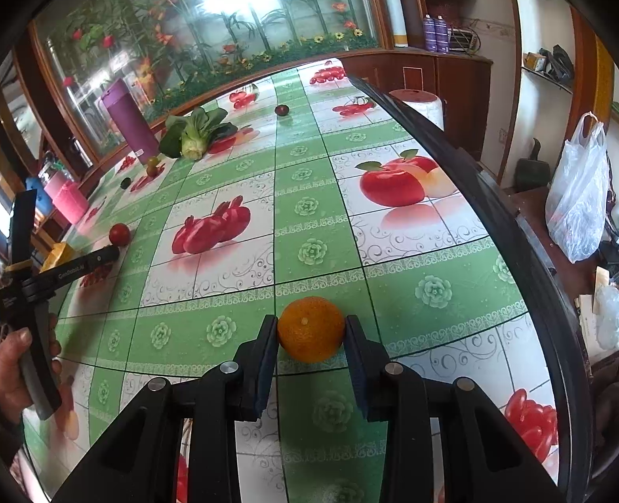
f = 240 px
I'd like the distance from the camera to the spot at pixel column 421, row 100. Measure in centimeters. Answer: about 83.3cm
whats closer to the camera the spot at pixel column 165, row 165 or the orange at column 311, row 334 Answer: the orange at column 311, row 334
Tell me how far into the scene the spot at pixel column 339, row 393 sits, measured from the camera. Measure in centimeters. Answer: about 10.7cm
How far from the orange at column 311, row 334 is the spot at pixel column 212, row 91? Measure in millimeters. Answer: about 1290mm
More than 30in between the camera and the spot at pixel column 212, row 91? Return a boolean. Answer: true
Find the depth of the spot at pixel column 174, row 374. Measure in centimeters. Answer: about 13.0cm
